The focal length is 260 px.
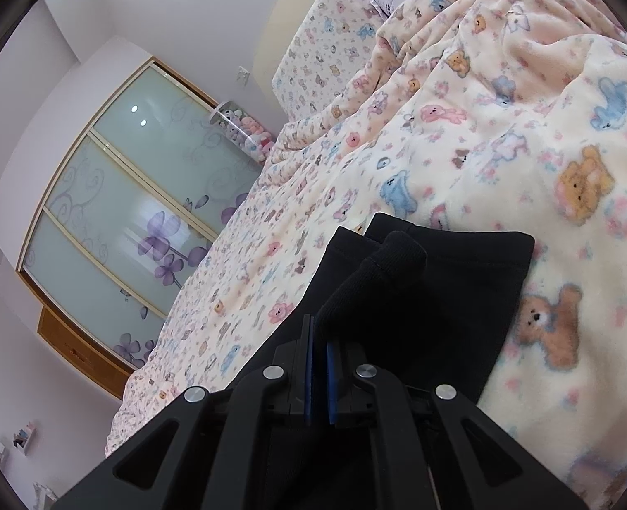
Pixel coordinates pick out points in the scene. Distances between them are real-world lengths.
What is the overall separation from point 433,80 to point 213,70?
192.0cm

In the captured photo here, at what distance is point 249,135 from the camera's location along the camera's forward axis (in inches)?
69.53

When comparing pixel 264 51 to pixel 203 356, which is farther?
pixel 264 51

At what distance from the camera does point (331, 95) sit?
654 mm

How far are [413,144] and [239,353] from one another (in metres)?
0.298

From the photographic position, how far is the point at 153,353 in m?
1.025

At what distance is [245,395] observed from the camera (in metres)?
0.066

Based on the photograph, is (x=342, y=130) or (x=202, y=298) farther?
(x=202, y=298)

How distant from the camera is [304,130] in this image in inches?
28.79

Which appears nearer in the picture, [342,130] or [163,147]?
[342,130]

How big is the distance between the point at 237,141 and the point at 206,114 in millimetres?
509

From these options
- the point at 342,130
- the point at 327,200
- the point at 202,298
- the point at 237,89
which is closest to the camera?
the point at 327,200

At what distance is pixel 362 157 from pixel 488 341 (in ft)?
0.849

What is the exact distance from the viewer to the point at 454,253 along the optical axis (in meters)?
0.130

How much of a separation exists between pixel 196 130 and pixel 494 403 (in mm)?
2407

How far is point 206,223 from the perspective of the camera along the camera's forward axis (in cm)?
202.2

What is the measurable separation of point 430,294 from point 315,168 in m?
0.391

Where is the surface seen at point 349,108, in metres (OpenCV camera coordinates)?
(0.083, -0.350, 0.532)

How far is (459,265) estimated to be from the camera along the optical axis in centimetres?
12.3

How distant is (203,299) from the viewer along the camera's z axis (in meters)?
0.724

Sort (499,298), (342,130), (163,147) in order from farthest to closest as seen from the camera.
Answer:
(163,147) > (342,130) > (499,298)

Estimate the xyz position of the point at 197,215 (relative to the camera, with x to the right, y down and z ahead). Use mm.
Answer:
(-983, -337, 1986)

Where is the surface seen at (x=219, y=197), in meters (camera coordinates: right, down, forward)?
(-0.804, -0.492, 2.038)
